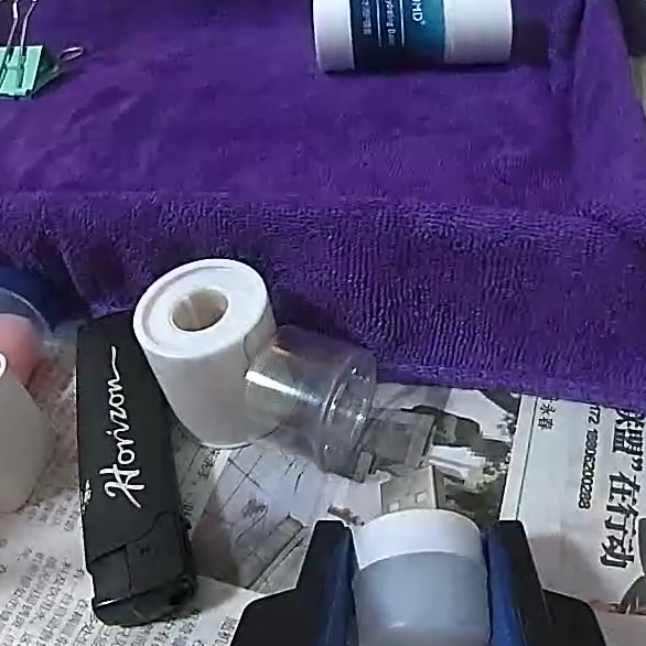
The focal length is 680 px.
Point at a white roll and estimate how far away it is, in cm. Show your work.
Position in the image: (205, 320)
Edges: (190, 264), (233, 445)
Size in pixels = sqrt((233 - 190)**2 + (445 - 264)**2) = 186 px
Real size ~ 4.0 cm
Depth = focal length * real size / size in pixels = 680 * 4.0 / 186 = 14.6 cm
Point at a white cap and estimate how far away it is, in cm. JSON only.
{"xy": [474, 6], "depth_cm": 22.7}
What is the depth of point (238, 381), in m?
0.13
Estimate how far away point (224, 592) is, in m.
0.12
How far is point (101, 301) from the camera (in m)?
0.16
